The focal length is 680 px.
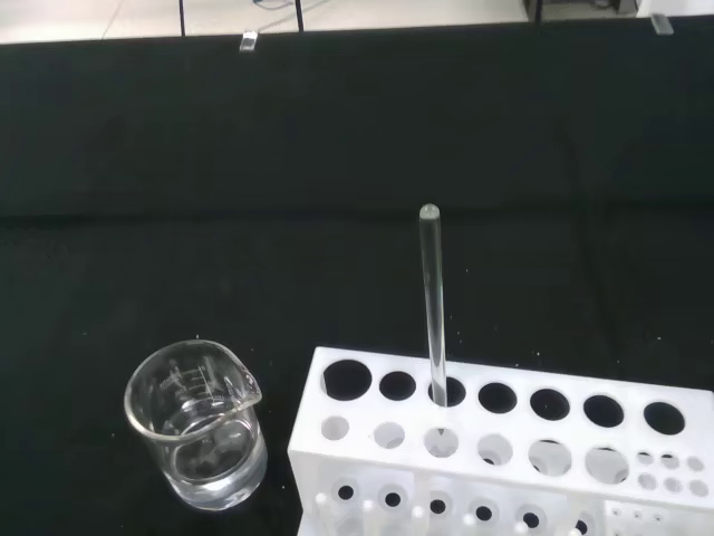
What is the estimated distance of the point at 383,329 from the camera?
0.53 metres

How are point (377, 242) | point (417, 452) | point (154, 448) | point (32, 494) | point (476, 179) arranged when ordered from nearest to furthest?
point (417, 452), point (154, 448), point (32, 494), point (377, 242), point (476, 179)

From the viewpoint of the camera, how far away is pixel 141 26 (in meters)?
2.34

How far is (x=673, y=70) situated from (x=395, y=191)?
1.159ft

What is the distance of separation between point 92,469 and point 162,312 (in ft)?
0.45

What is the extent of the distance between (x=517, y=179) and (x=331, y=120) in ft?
0.68

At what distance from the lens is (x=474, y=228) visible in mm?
599

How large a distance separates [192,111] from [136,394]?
42.7cm

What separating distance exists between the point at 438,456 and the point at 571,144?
1.348 feet

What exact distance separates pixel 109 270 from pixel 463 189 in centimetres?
32.3

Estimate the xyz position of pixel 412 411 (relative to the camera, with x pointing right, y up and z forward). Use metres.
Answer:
(0.029, -0.079, 0.380)

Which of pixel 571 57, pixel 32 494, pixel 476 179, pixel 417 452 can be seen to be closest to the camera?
pixel 417 452

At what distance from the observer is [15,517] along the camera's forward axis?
44.3cm

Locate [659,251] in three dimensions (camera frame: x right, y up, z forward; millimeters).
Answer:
(248, 14, 568)

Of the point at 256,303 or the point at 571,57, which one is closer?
the point at 256,303

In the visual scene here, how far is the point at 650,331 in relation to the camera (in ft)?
1.69

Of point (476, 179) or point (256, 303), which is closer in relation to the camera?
point (256, 303)

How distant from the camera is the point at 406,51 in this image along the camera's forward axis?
80.1 centimetres

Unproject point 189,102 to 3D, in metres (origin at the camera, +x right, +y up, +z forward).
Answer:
(-0.189, 0.184, 0.754)

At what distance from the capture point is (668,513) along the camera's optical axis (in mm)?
348

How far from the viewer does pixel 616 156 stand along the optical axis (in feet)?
2.14

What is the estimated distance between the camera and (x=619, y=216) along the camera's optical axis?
1.966ft

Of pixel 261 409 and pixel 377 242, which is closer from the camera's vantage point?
pixel 261 409
